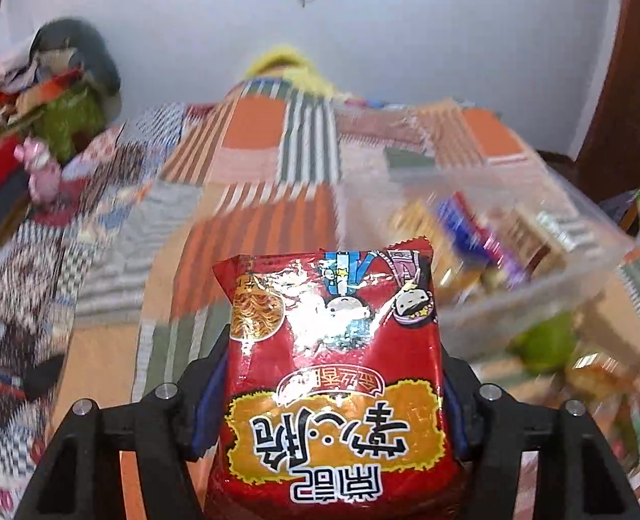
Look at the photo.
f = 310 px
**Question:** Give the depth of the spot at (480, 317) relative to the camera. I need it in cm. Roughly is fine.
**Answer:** Roughly 16 centimetres

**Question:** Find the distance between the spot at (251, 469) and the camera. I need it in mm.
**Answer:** Roughly 62 millimetres

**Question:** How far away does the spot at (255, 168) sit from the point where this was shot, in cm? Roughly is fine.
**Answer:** Roughly 52 centimetres

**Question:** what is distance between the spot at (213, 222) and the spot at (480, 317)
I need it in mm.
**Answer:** Roughly 305 millimetres

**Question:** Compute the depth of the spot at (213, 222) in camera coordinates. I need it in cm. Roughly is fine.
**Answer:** Roughly 36 centimetres

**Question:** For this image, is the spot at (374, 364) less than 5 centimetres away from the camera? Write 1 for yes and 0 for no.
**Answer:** 0

